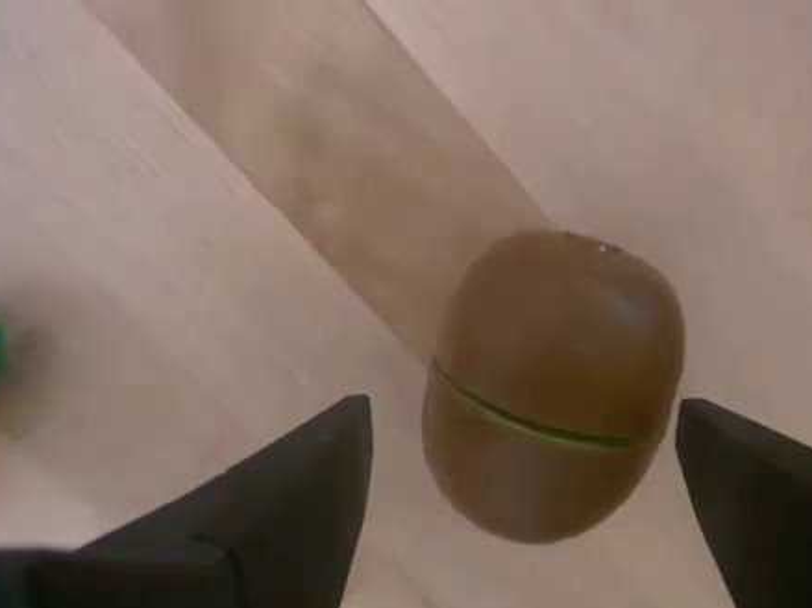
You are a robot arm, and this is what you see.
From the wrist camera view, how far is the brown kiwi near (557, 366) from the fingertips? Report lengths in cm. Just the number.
1.3

